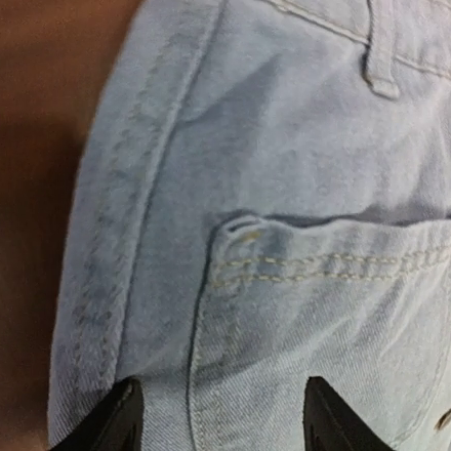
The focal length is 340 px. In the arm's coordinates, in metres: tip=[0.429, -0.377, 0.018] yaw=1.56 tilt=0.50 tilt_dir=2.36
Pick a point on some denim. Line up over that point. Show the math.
Denim: at (295, 212)
Going straight down, the gripper lands at: (205, 369)
Error right in the picture ~ 0.036 m
Error up in the picture ~ 0.051 m
Picture right, in the arm's axes = (cos(yaw), sin(yaw)) = (cos(1.56), sin(1.56)) = (0.011, 1.000)
Picture up, in the arm's axes = (-sin(yaw), cos(yaw)) = (-1.000, 0.011)
Move = error right * picture right + error up * picture up = 0.036 * (0.011, 1.000) + 0.051 * (-1.000, 0.011) = (-0.051, 0.037) m
Goal = tip + move = (0.429, -0.377) + (-0.051, 0.037) = (0.378, -0.340) m
Length of the move = sqrt((-0.051)**2 + 0.037**2) = 0.063 m
Lined up to begin with (within 0.02 m)? 0.063 >= 0.02, so no
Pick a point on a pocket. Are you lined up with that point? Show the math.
Pocket: at (343, 301)
Going straight down, the gripper lands at: (205, 369)
Error right in the picture ~ 0.061 m
Error up in the picture ~ 0.015 m
Picture right, in the arm's axes = (cos(yaw), sin(yaw)) = (cos(1.56), sin(1.56)) = (0.011, 1.000)
Picture up, in the arm's axes = (-sin(yaw), cos(yaw)) = (-1.000, 0.011)
Move = error right * picture right + error up * picture up = 0.061 * (0.011, 1.000) + 0.015 * (-1.000, 0.011) = (-0.014, 0.061) m
Goal = tip + move = (0.429, -0.377) + (-0.014, 0.061) = (0.415, -0.316) m
Length of the move = sqrt((-0.014)**2 + 0.061**2) = 0.063 m
Lined up (within 0.02 m)? 0.063 >= 0.02, so no
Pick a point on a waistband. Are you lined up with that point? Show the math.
Waistband: at (375, 2)
Going straight down, the gripper lands at: (205, 369)
Error right in the picture ~ 0.085 m
Error up in the picture ~ 0.152 m
Picture right, in the arm's axes = (cos(yaw), sin(yaw)) = (cos(1.56), sin(1.56)) = (0.011, 1.000)
Picture up, in the arm's axes = (-sin(yaw), cos(yaw)) = (-1.000, 0.011)
Move = error right * picture right + error up * picture up = 0.085 * (0.011, 1.000) + 0.152 * (-1.000, 0.011) = (-0.151, 0.087) m
Goal = tip + move = (0.429, -0.377) + (-0.151, 0.087) = (0.278, -0.290) m
Length of the move = sqrt((-0.151)**2 + 0.087**2) = 0.174 m
Lined up (within 0.02 m)? 0.174 >= 0.02, so no
